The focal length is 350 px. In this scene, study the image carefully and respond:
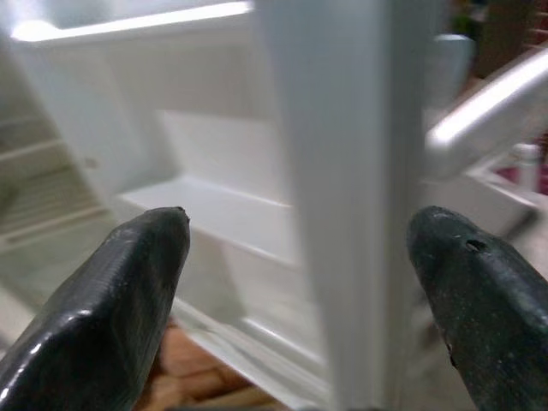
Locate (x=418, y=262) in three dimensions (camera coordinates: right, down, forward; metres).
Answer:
(0.040, 0.015, 0.096)

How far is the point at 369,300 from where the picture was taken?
29.4 centimetres

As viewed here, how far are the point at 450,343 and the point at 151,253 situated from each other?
7.1 centimetres

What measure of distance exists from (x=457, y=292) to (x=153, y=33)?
0.955 feet

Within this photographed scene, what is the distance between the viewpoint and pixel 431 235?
0.090 meters

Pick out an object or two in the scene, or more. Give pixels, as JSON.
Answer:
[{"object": "door shelves", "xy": [214, 223]}]

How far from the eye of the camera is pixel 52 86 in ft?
1.250

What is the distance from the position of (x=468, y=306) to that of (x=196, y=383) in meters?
0.826

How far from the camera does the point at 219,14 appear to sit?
0.735 feet

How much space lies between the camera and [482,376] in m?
0.069

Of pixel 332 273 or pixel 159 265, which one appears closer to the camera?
pixel 159 265

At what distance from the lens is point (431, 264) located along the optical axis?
0.088m

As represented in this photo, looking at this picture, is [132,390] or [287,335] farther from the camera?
[287,335]

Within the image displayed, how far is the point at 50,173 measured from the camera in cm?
88.3

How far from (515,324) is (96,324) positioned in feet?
0.232

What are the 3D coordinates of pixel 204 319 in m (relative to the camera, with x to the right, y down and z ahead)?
(-0.120, 0.191, 0.589)

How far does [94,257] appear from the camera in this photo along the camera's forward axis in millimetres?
69

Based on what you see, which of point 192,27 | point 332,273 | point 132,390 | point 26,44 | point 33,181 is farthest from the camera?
point 33,181
